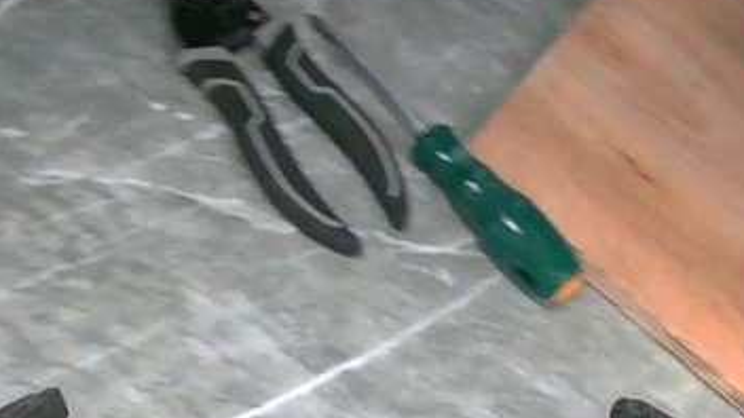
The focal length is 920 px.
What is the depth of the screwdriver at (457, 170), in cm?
40.3
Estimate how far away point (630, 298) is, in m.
0.39
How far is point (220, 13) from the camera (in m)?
0.38
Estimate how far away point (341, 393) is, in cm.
33.8
